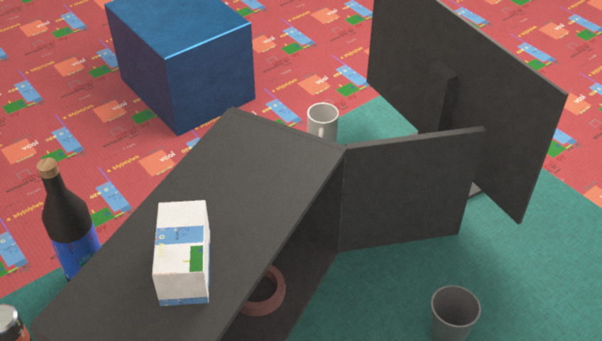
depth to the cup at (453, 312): 1.18 meters
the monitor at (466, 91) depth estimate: 1.25 meters
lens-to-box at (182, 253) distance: 0.87 meters
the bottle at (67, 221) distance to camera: 1.10 meters
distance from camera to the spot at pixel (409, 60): 1.38 meters
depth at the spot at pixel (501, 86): 1.16 meters
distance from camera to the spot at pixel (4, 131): 2.59 meters
